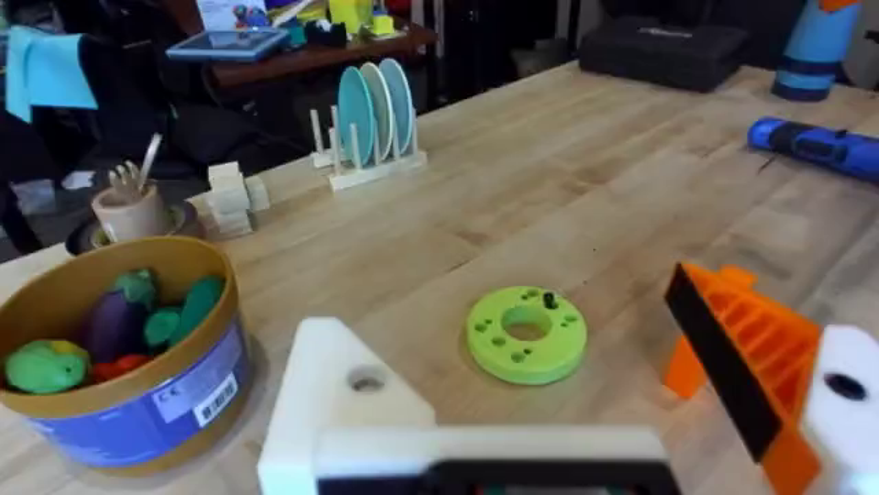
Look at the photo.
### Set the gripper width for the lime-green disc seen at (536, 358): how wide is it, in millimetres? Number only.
87

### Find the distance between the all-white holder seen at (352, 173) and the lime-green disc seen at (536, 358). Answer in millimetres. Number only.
342

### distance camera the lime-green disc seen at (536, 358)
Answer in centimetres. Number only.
35.2

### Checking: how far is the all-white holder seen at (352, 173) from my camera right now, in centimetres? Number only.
59.7

